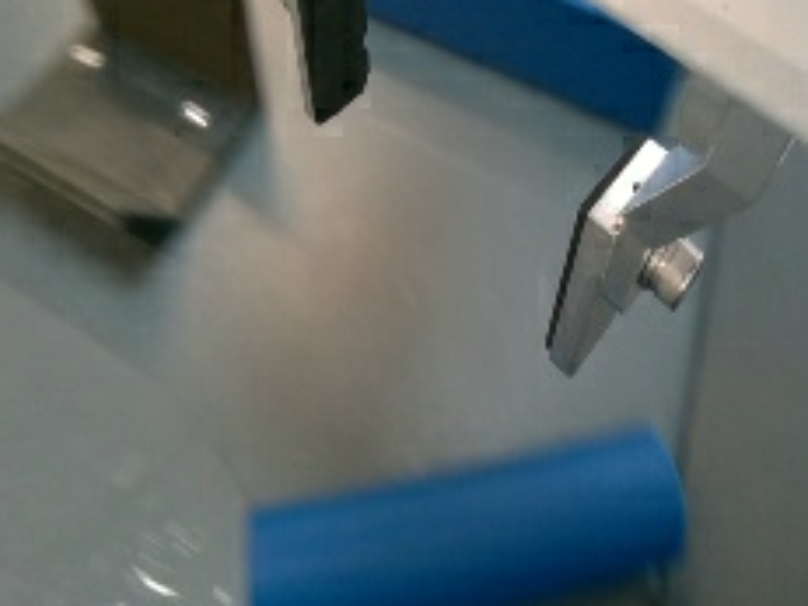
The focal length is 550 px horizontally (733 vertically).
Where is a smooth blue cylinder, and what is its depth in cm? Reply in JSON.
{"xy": [362, 572], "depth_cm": 17.3}
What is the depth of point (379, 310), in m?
0.261
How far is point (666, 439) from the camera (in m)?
0.242
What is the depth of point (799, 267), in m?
0.241
